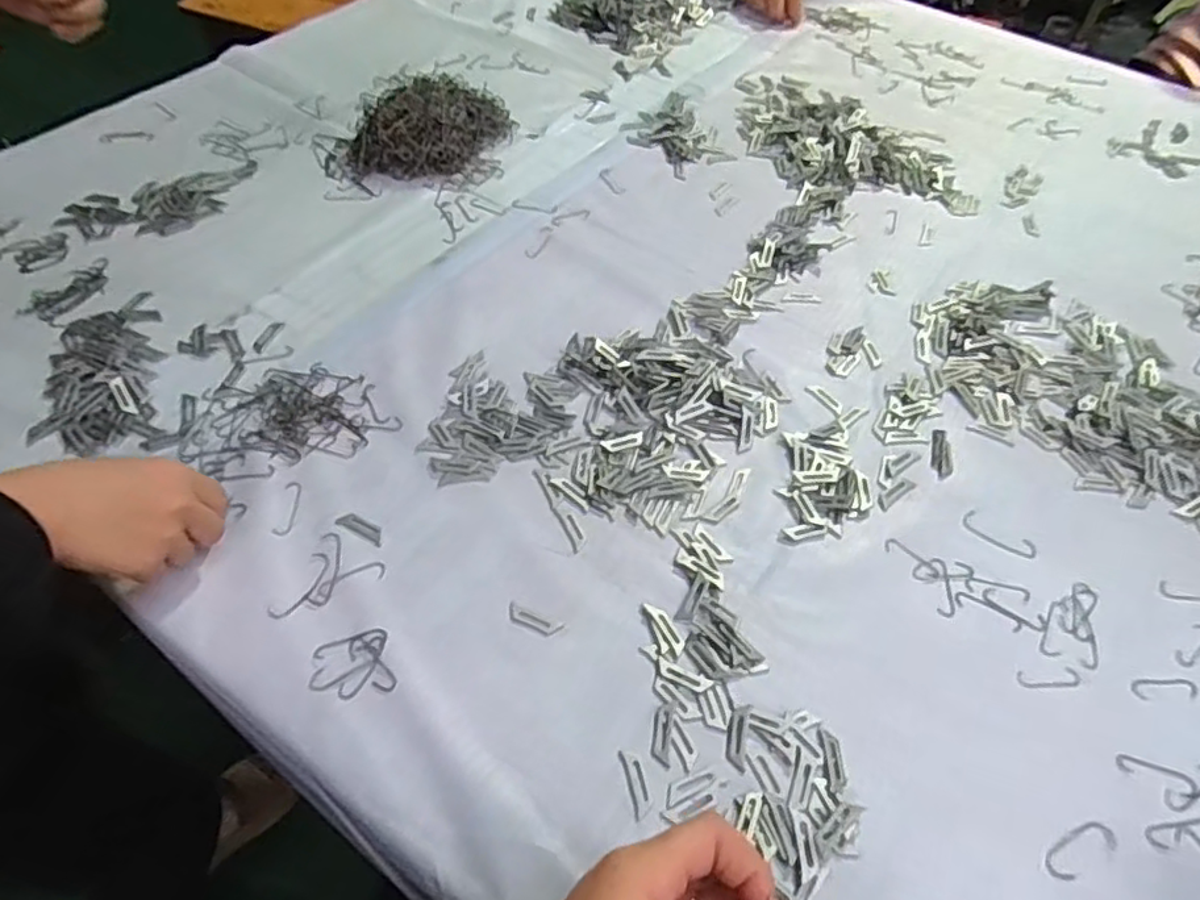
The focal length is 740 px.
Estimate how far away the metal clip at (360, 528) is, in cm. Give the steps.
Endpoints: (336, 519), (381, 543)
Actual span ≈ 3.5 cm
Span in the image = √((381 - 336)² + (543 - 519)²) = 51 px
Distance = focal length × actual span / span in the image = 740 × 3.5 / 51 = 50.8 cm
